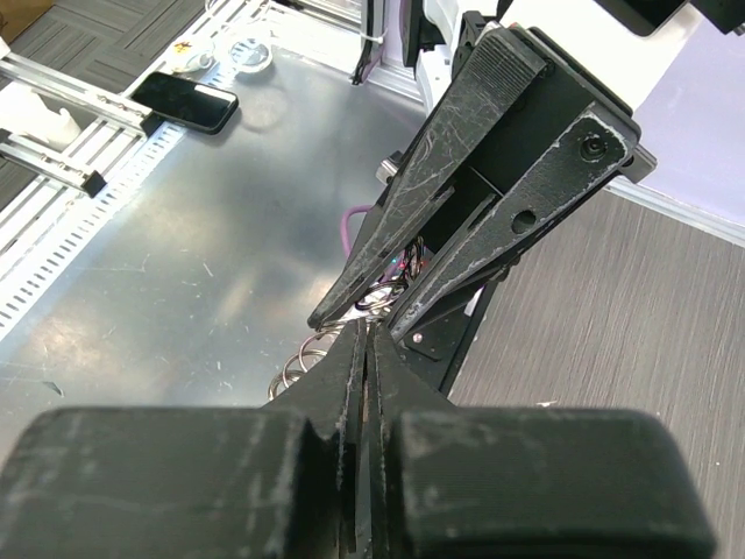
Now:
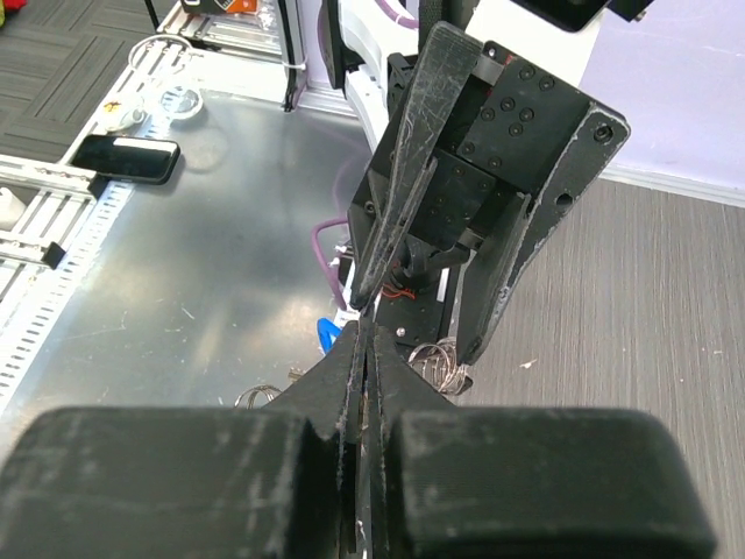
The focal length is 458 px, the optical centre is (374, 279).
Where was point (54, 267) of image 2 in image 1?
[92, 196]
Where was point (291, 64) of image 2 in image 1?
[369, 36]
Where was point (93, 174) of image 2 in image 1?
[149, 111]
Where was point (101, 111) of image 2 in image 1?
[171, 50]
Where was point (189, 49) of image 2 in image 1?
[271, 3]
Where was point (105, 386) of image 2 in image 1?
[113, 323]
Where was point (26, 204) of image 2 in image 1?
[81, 128]
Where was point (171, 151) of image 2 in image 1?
[229, 103]
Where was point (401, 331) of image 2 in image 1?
[417, 337]
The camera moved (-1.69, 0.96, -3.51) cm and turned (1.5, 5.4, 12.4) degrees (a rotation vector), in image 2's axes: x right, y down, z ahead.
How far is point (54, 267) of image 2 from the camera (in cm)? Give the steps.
Match in image 1: (92, 196)
Lens distortion: small
Corrected for the turn = (92, 196) rotated by (-1.5, -5.4, -12.4) degrees = (19, 274)
Shift in x = 19 − 54 = -35 px
Pixels from centre = 19 − 374 = -355 px
Depth = (focal length × move right − pixels from centre × move ahead) ÷ shift = (458 × (-1.69) − (-355) × (-3.51)) ÷ (-35) = (-774.02 − 1246.05) ÷ (-35) = -2020.07 ÷ (-35) = 57.7 cm
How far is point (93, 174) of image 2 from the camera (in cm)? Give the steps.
Match in image 1: (149, 111)
Lens distortion: small
Corrected for the turn = (149, 111) rotated by (-1.5, -5.4, -12.4) degrees = (63, 175)
Shift in x = 63 − 93 = -30 px
Pixels from centre = 63 − 374 = -311 px
Depth = (focal length × move right − pixels from centre × move ahead) ÷ shift = (458 × (-1.69) − (-311) × (-3.51)) ÷ (-30) = (-774.02 − 1091.61) ÷ (-30) = -1865.63 ÷ (-30) = 62.2 cm
